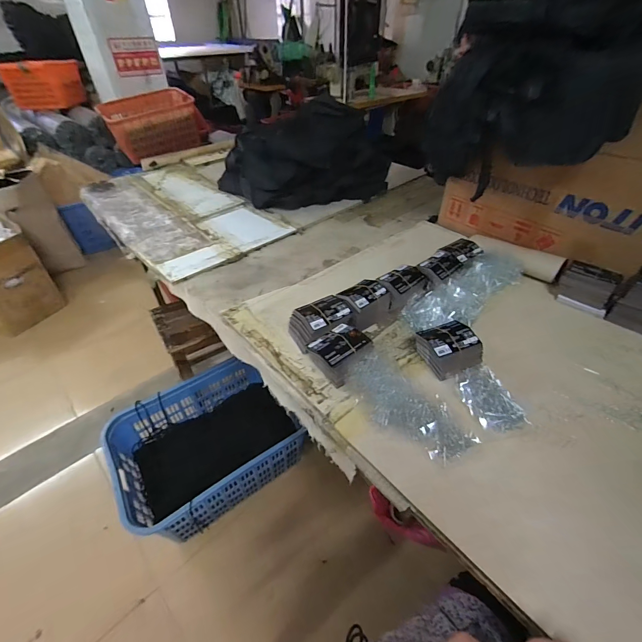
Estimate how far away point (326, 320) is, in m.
0.70
